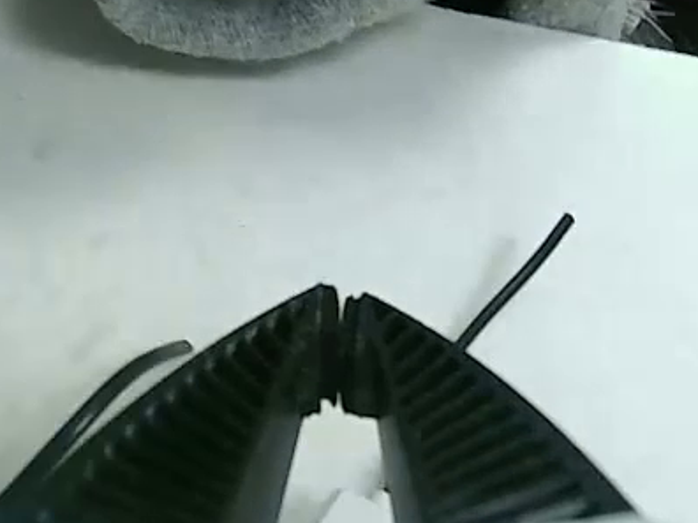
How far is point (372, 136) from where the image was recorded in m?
0.318

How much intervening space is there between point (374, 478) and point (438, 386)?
4.80 inches

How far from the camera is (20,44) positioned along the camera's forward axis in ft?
1.062

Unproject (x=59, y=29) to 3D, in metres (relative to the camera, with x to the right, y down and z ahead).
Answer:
(-0.122, -0.098, 0.332)

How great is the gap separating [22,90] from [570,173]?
0.220 m

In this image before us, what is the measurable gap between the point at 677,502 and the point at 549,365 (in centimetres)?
5.2

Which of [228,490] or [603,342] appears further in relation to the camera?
[603,342]

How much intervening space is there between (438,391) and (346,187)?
0.634ft

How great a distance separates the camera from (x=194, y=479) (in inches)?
3.63

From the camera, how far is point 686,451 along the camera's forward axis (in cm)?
25.1

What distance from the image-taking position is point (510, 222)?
0.298 metres

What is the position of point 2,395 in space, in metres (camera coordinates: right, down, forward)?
(-0.094, 0.036, 0.224)

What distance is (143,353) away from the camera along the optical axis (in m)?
0.239

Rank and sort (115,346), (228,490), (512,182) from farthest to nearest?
(512,182) → (115,346) → (228,490)

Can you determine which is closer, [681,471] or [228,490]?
[228,490]

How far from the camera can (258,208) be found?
11.14 inches

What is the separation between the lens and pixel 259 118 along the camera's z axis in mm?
313

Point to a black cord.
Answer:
(515, 279)
